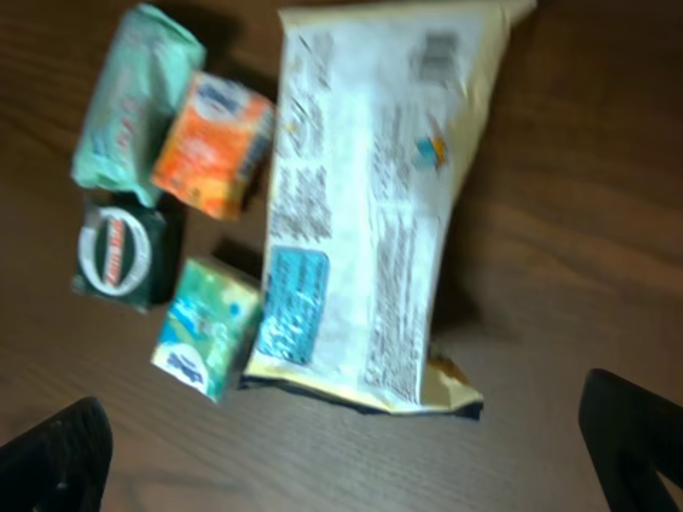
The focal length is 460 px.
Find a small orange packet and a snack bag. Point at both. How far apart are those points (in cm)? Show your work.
Small orange packet: at (215, 147), depth ≈ 25.8 cm
Snack bag: at (215, 310), depth ≈ 26.7 cm
Difference in the image plane ≈ 9.3 cm
Depth difference = 26.7 - 25.8 = 0.9 cm
Total distance = √(difference in the image plane² + depth difference²) = √(9.3² + 0.9²) = 9.3 cm
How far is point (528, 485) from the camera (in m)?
0.25
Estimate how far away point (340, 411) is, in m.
0.28
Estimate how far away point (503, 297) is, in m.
0.25
